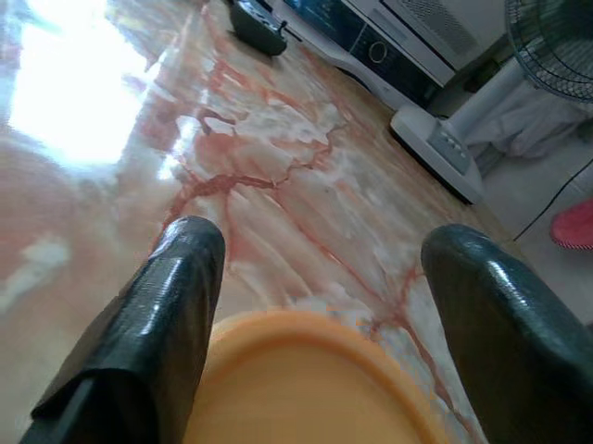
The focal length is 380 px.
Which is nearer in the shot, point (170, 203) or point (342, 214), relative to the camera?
point (170, 203)

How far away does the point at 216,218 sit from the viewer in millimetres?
245

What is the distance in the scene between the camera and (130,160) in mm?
227

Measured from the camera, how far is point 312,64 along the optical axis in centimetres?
66.9

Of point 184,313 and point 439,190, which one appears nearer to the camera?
point 184,313

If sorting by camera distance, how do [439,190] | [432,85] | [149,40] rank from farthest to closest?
1. [432,85]
2. [439,190]
3. [149,40]

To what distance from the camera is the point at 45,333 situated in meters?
0.140

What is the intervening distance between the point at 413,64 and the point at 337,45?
0.739 ft

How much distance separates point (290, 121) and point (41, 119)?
26.5 centimetres

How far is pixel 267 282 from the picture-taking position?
0.776ft

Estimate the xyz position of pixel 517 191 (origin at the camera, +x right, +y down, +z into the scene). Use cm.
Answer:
(53.4, -7.4, 92.4)

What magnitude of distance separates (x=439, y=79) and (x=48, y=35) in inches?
38.13

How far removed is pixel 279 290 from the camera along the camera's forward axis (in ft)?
0.782

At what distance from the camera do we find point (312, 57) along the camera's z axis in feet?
2.289

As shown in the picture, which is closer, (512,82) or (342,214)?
(342,214)

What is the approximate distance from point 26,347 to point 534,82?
768 millimetres

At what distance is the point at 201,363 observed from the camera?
3.08 inches

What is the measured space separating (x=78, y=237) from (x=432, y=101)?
1.050 metres

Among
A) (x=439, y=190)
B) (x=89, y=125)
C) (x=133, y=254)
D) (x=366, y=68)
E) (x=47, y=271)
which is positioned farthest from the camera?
(x=366, y=68)

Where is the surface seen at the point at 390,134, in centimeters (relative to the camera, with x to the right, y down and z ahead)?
(16.7, -16.2, 70.2)

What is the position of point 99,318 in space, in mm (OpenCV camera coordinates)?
(-34, 16, 62)

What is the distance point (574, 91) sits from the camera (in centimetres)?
63.0

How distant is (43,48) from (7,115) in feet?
0.257
